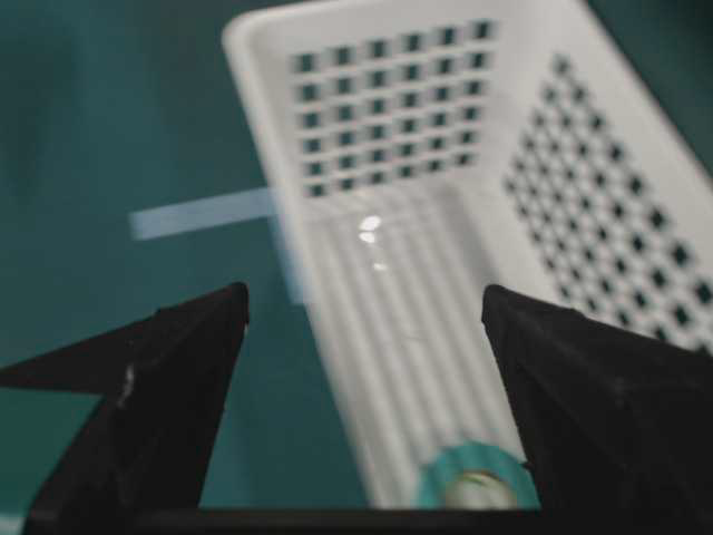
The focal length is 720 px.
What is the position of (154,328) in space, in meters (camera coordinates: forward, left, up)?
(0.120, 0.033, -0.008)

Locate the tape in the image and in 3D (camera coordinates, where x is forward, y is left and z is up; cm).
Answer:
(474, 488), at (30.0, -5.0, -8.7)

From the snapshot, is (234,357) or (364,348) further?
(364,348)

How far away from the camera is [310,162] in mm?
339

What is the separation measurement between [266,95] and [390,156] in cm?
8.3

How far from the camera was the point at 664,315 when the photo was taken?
0.264m

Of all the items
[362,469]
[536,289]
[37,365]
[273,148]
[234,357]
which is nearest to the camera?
[37,365]

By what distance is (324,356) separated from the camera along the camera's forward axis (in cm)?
33.9

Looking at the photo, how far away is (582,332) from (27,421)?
0.082m

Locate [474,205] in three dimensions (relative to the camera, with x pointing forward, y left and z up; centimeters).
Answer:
(37.9, -6.4, 3.8)

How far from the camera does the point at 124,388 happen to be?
95 mm

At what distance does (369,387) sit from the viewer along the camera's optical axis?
12.87 inches

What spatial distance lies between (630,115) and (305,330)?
0.561ft

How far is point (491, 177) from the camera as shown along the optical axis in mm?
377

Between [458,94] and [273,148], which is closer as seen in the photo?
[273,148]

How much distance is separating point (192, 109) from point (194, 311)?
30.8 centimetres

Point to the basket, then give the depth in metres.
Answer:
[412, 124], 0.345 metres

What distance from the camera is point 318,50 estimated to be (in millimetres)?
290

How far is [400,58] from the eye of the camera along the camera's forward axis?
0.304 meters
